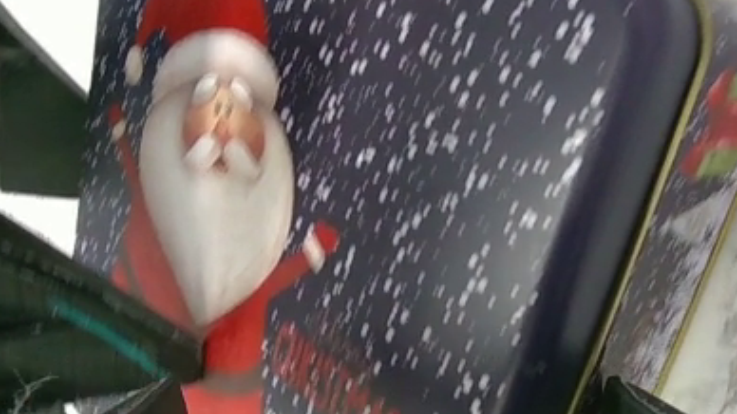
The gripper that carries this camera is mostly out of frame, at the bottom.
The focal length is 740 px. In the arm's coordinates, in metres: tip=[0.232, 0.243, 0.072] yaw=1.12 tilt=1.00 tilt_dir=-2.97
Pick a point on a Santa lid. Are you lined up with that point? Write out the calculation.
Santa lid: pixel (204, 2)
Going straight down, the gripper lands at: (387, 403)
Offset right in the image: about -0.053 m
Offset up in the image: about 0.087 m
Image right, in the arm's axes = (cos(yaw), sin(yaw)) = (cos(1.12), sin(1.12)) = (0.436, 0.900)
Image up, in the arm's axes = (-sin(yaw), cos(yaw)) = (-0.900, 0.436)
Move = offset right * image right + offset up * image up = -0.053 * (0.436, 0.900) + 0.087 * (-0.900, 0.436) = (-0.101, -0.010) m
Target = tip + move = (0.232, 0.243) + (-0.101, -0.010) = (0.131, 0.233) m
Length of the move = sqrt((-0.101)^2 + (-0.010)^2) = 0.101 m
Lined up (within 0.02 m)? 0.101 >= 0.02, so no
